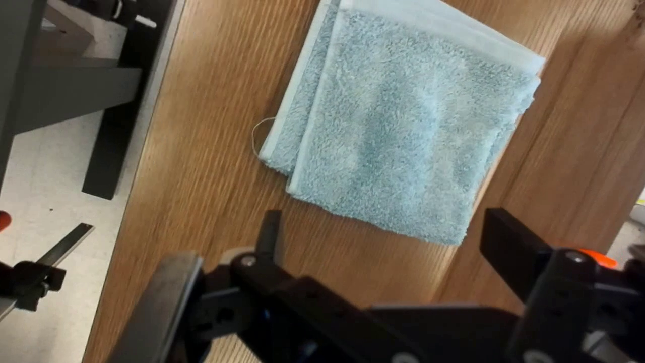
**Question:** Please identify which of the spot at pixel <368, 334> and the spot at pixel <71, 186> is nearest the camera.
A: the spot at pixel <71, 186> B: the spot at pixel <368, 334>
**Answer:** B

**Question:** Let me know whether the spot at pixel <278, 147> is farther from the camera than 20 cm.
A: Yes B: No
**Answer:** A

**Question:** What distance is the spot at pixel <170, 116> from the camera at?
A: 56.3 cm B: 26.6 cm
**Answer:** B

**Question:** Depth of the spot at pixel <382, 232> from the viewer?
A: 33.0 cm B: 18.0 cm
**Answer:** A

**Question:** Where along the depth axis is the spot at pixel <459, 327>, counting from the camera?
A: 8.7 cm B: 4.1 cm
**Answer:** A

